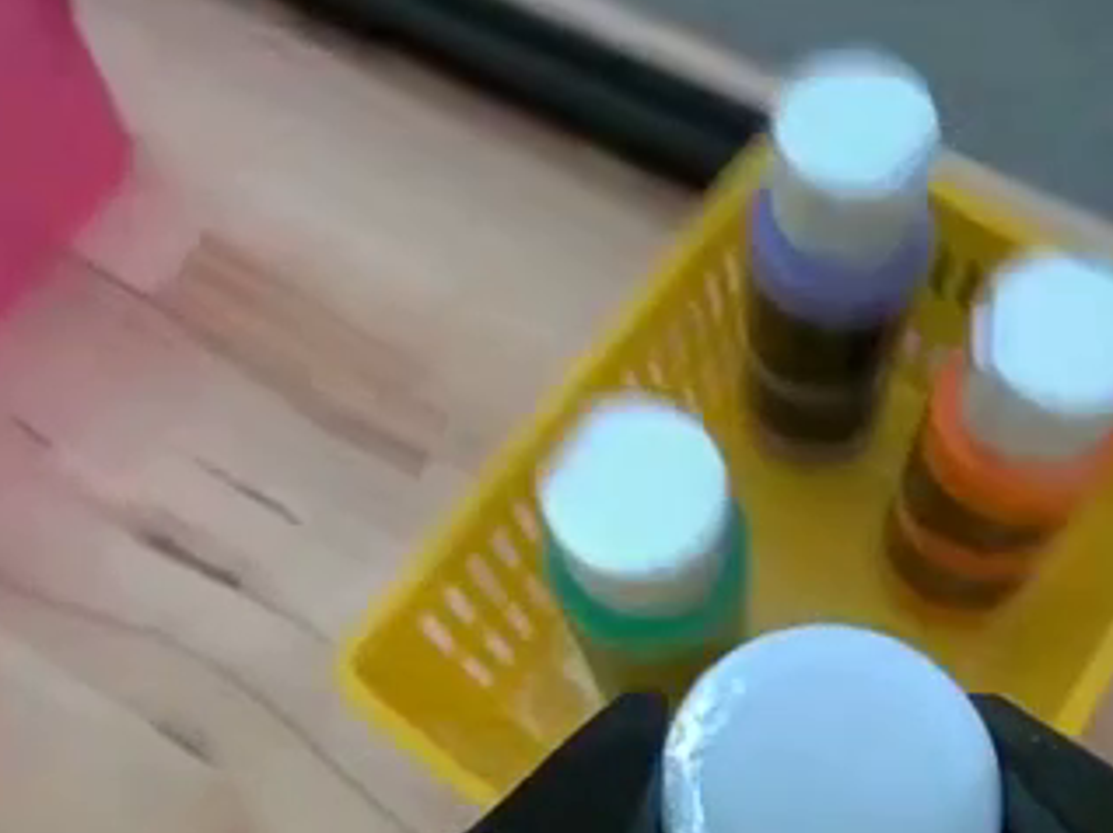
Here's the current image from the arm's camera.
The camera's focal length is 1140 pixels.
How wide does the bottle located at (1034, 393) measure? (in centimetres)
3.1

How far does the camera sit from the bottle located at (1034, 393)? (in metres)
0.171

